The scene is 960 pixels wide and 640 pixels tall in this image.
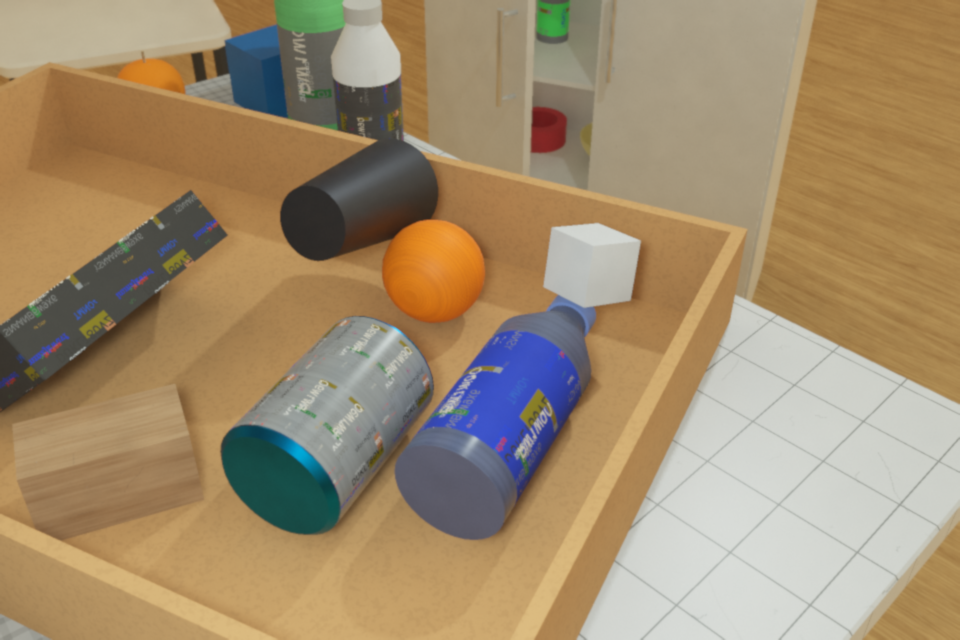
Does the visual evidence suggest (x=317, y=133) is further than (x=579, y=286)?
Yes

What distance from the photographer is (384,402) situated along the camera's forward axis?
550 mm

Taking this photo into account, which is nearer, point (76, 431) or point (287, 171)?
point (76, 431)

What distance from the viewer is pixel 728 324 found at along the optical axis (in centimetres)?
70.6

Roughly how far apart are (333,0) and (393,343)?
0.404 meters

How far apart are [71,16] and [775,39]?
1.391 m

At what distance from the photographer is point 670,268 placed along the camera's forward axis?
2.281ft

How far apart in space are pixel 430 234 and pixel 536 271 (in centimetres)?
11.5

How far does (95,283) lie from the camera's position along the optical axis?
598 millimetres

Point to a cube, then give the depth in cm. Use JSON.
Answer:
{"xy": [591, 264], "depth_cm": 61.4}

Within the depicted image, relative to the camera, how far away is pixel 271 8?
3.377 meters

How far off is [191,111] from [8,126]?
15.9 cm

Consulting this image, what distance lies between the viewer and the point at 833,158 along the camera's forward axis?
2569 mm

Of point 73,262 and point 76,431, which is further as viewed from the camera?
point 73,262

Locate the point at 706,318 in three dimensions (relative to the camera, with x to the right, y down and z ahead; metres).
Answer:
(0.134, -0.001, 0.605)

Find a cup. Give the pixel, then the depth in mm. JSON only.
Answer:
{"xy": [360, 201], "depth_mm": 634}

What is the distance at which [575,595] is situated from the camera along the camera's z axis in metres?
0.470

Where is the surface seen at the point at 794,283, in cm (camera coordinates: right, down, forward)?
(65.7, -7.6, 213.7)

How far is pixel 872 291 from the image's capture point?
2.115 meters
